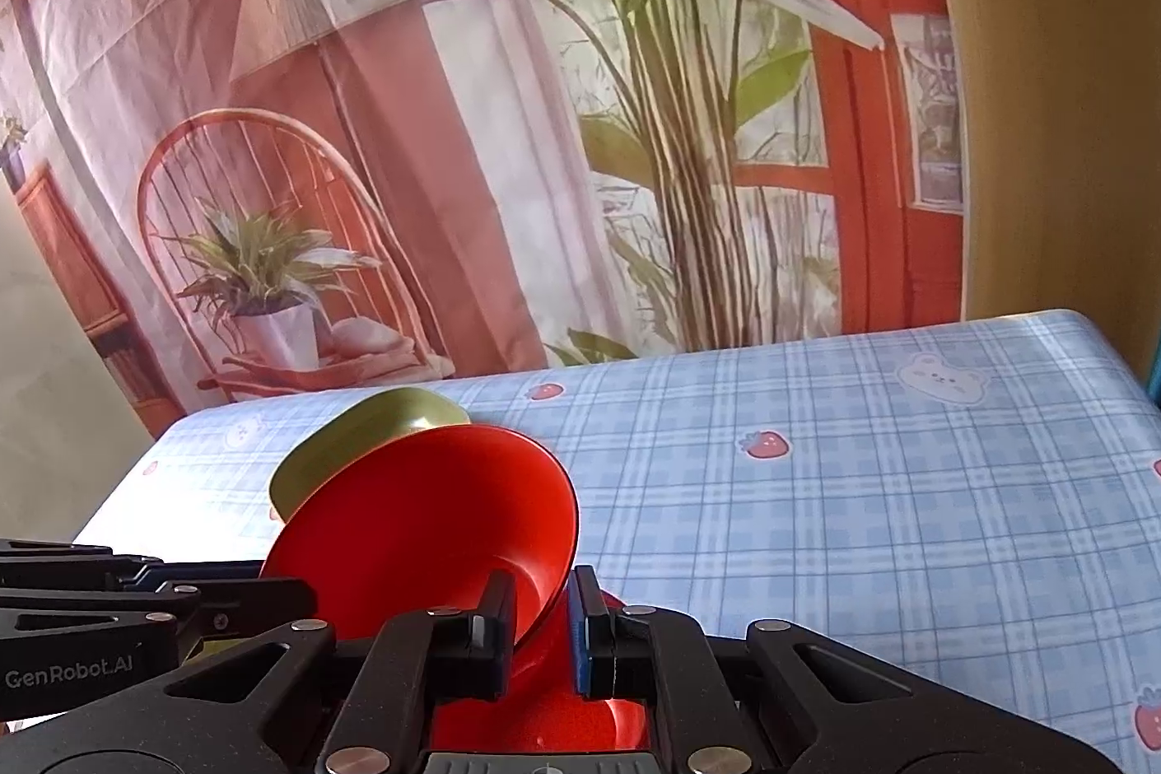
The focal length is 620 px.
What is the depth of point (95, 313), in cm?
82.3
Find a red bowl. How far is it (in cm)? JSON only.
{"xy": [406, 529], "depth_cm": 21.1}
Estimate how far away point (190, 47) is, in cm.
46.5
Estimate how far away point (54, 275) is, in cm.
79.1
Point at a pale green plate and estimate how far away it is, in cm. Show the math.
Location: (402, 410)
Endpoints: (269, 491), (442, 396)
Span in the image = √((442 - 269)² + (491 - 396)²) = 197 px
Physical span ≈ 14.7 cm
Depth = focal length · physical span / span in the image = 620 · 14.7 / 197 = 46.3 cm
